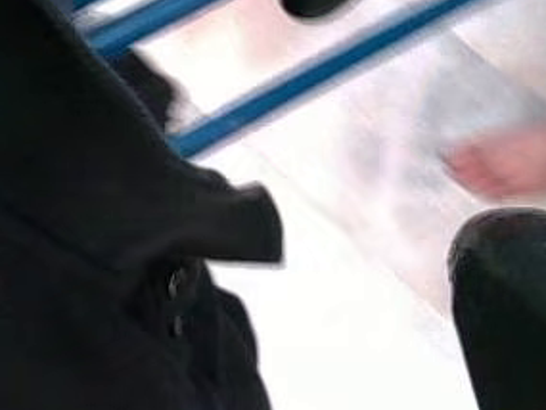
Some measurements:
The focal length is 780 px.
### Which one is less deep in the scene, the spot at [347, 244] or the spot at [274, 225]?
the spot at [274, 225]

### If you measured straight from the spot at [414, 244] to the spot at [405, 255] with a ruler, what would you get (centimeters)? A rough figure will do.
approx. 2 cm

### Let me know the depth of the spot at [351, 163]. I need it in centimeters. A rough figure will do.
approx. 94 cm

